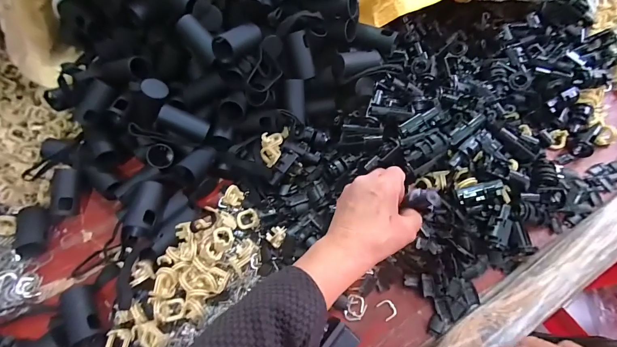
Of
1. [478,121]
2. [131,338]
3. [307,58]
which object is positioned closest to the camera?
[131,338]

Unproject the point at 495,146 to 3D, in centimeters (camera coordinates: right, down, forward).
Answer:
(23.2, -3.3, 38.0)

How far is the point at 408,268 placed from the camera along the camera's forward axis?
344 mm

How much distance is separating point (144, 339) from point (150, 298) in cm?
4.0

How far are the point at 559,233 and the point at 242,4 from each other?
46.8 cm

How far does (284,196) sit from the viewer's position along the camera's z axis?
0.392m

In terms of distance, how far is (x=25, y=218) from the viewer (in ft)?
1.275

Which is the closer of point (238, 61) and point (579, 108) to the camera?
point (238, 61)

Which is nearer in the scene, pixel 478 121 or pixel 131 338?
pixel 131 338

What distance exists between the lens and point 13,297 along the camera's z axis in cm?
35.6

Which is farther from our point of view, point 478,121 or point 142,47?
point 142,47

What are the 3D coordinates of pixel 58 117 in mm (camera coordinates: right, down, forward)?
(-365, -82, 448)

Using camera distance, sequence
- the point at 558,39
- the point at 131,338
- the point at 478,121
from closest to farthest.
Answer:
the point at 131,338
the point at 478,121
the point at 558,39

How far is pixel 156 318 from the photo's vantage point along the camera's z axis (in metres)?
0.321

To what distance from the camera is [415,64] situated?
461mm

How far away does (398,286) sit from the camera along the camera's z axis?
1.129 feet

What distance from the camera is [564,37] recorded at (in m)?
0.487

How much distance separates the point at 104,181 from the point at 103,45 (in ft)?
0.623

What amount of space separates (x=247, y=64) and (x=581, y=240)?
0.439 m

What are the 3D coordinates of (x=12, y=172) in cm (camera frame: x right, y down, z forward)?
(-41.3, -0.2, 42.8)

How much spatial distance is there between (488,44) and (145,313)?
0.605m

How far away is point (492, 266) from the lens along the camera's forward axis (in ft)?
1.155

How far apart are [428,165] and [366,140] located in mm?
80
